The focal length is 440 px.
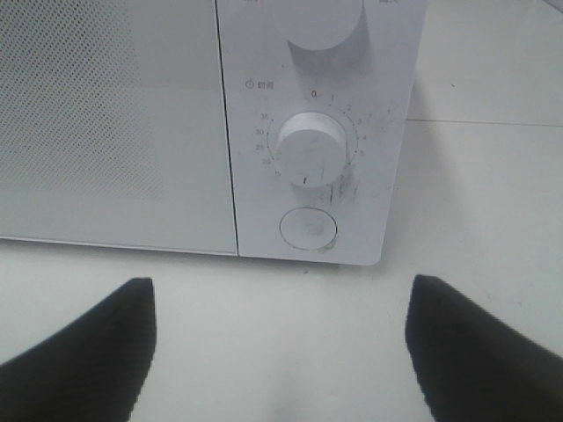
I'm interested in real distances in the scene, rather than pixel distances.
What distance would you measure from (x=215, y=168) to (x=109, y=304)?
162mm

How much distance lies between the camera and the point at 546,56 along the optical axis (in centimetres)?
66.0

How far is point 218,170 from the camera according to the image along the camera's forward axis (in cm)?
25.6

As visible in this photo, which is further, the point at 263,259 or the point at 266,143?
the point at 263,259

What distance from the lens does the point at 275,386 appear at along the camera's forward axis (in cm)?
24.2

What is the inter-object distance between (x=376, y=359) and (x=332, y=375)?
0.095 feet

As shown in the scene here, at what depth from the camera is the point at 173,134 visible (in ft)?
0.805

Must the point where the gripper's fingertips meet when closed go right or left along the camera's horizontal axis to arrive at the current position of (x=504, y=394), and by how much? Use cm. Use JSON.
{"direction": "right", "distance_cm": 3.8}

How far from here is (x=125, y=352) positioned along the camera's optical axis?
0.321ft

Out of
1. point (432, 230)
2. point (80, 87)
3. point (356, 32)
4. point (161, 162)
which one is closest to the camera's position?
point (356, 32)

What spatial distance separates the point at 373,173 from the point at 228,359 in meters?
0.135

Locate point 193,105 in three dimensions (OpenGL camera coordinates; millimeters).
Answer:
(-46, 47, -233)

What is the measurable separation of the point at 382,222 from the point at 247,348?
0.361 ft

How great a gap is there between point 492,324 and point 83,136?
9.18 inches

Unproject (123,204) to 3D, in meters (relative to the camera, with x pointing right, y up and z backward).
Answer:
(-0.101, -0.007, -0.281)

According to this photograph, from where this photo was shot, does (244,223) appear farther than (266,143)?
Yes

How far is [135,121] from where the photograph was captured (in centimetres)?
24.4

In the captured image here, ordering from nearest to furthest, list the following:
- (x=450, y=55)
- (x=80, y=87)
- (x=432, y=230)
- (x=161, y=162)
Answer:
(x=80, y=87) < (x=161, y=162) < (x=432, y=230) < (x=450, y=55)

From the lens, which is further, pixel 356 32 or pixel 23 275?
pixel 23 275

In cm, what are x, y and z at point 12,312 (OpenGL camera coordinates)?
(-17.1, -7.5, -28.2)

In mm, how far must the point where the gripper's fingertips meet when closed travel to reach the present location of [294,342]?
155

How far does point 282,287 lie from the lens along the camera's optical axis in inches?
11.74

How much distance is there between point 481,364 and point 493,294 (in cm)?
23.8

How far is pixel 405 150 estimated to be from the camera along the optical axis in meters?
0.446

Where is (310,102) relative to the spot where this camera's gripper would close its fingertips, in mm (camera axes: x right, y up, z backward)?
(14, 78, -102)

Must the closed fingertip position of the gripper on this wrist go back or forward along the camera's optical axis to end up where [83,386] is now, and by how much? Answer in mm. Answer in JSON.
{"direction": "back", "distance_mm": 42}

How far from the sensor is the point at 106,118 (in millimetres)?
244
